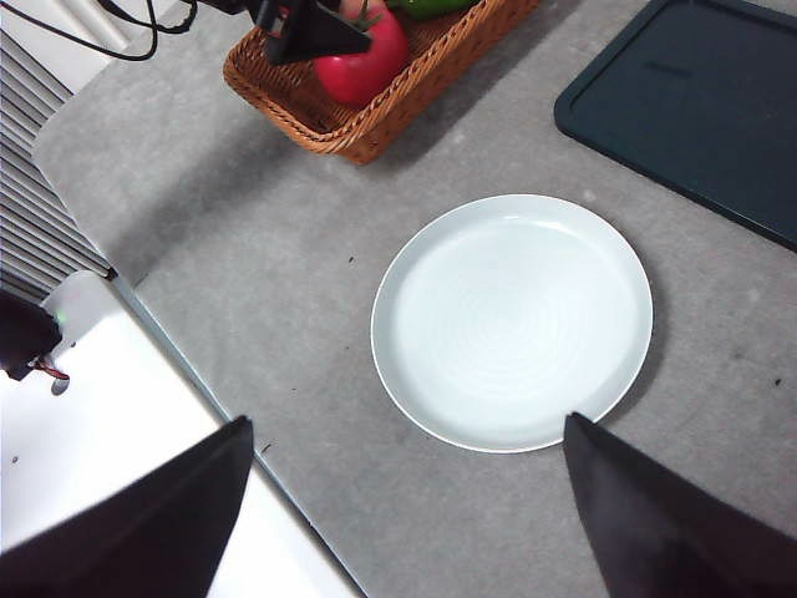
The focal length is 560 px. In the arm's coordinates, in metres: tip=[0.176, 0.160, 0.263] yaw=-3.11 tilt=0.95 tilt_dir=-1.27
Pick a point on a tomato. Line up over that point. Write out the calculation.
Tomato: at (353, 77)
Spot straight below the gripper: (555, 555)
Gap right in the picture ≈ -0.115 m
Gap up in the picture ≈ 0.364 m
Picture right, in the arm's axes = (cos(yaw), sin(yaw)) = (cos(-3.11), sin(-3.11)) = (-1.000, -0.032)
Picture up, in the arm's axes = (-sin(yaw), cos(yaw)) = (0.032, -1.000)
Move = gap right × picture right + gap up × picture up = -0.115 × (-1.000, -0.032) + 0.364 × (0.032, -1.000) = (0.127, -0.360) m
New position = tip + move = (0.176, 0.160) + (0.127, -0.360) = (0.303, -0.200) m
Length of the move = √(0.127² + (-0.360)²) = 0.382 m
Lined up to begin with (within 0.02 m)? 0.382 ≥ 0.02, so no
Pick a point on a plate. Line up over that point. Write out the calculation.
Plate: at (513, 312)
Spot straight below the gripper: (555, 555)
Gap right in the picture ≈ -0.008 m
Gap up in the picture ≈ 0.151 m
Picture right, in the arm's axes = (cos(yaw), sin(yaw)) = (cos(-3.11), sin(-3.11)) = (-1.000, -0.032)
Picture up, in the arm's axes = (-sin(yaw), cos(yaw)) = (0.032, -1.000)
Move = gap right × picture right + gap up × picture up = -0.008 × (-1.000, -0.032) + 0.151 × (0.032, -1.000) = (0.013, -0.151) m
New position = tip + move = (0.176, 0.160) + (0.013, -0.151) = (0.189, 0.009) m
Length of the move = √(0.013² + (-0.151)²) = 0.152 m
Lined up to begin with (within 0.02 m)? 0.152 ≥ 0.02, so no
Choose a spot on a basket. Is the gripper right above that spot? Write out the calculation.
Basket: at (446, 44)
Spot straight below the gripper: (555, 555)
Gap right in the picture ≈ -0.029 m
Gap up in the picture ≈ 0.352 m
Picture right, in the arm's axes = (cos(yaw), sin(yaw)) = (cos(-3.11), sin(-3.11)) = (-1.000, -0.032)
Picture up, in the arm's axes = (-sin(yaw), cos(yaw)) = (0.032, -1.000)
Move = gap right × picture right + gap up × picture up = -0.029 × (-1.000, -0.032) + 0.352 × (0.032, -1.000) = (0.040, -0.351) m
New position = tip + move = (0.176, 0.160) + (0.040, -0.351) = (0.216, -0.191) m
Length of the move = √(0.040² + (-0.351)²) = 0.353 m
Lined up (within 0.02 m)? 0.353 ≥ 0.02, so no
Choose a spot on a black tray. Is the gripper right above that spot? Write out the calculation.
Black tray: at (688, 99)
Spot straight below the gripper: (555, 555)
Gap right in the picture ≈ 0.134 m
Gap up in the picture ≈ 0.299 m
Picture right, in the arm's axes = (cos(yaw), sin(yaw)) = (cos(-3.11), sin(-3.11)) = (-1.000, -0.032)
Picture up, in the arm's axes = (-sin(yaw), cos(yaw)) = (0.032, -1.000)
Move = gap right × picture right + gap up × picture up = 0.134 × (-1.000, -0.032) + 0.299 × (0.032, -1.000) = (-0.124, -0.303) m
New position = tip + move = (0.176, 0.160) + (-0.124, -0.303) = (0.052, -0.143) m
Length of the move = √((-0.124)² + (-0.303)²) = 0.327 m
Lined up (within 0.02 m)? 0.327 ≥ 0.02, so no
